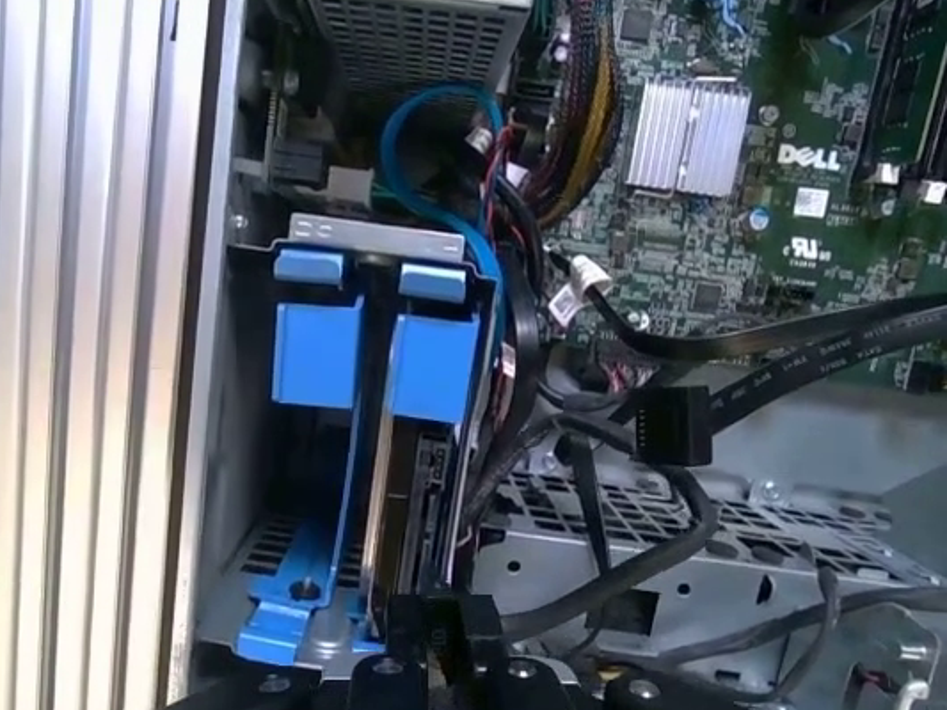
Q1. How far are the black plug at (674, 423) and the disk at (411, 483) from each other?
A. 4.8 cm
B. 8.4 cm
A1. B.

Q2. the black plug, width
A2. 1.3 cm.

Q3. Work out how far the disk is from the camera's viewpoint.
A. 19.2 cm
B. 11.2 cm
A3. A.

